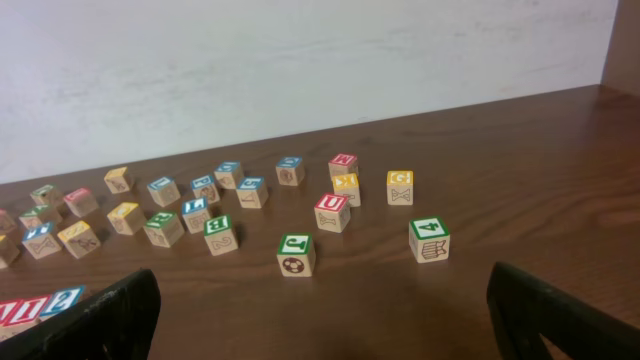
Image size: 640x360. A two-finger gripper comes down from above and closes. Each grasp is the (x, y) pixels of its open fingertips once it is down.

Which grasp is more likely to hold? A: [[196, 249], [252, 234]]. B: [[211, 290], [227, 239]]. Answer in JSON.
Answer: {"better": "A", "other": "finger_hits_object"}

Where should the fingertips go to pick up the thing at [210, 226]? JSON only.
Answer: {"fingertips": [[201, 246], [247, 234]]}

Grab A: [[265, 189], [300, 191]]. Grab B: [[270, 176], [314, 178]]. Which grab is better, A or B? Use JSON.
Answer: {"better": "B", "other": "misses"}

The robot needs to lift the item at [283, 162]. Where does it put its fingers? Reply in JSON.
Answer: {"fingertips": [[275, 176], [309, 178]]}

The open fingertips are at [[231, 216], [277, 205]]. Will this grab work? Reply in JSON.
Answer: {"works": false, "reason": "slips"}

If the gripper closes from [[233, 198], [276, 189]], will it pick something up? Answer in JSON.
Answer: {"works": true}

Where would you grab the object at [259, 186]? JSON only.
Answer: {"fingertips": [[230, 197], [280, 198]]}

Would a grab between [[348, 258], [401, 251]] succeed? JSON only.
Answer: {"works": false, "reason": "misses"}

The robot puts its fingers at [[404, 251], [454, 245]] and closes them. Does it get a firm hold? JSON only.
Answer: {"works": true}

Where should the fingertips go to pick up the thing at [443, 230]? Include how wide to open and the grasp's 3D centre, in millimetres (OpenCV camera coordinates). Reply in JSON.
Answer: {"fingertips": [[401, 250], [455, 242]], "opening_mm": 53, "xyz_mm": [110, 68, 320]}

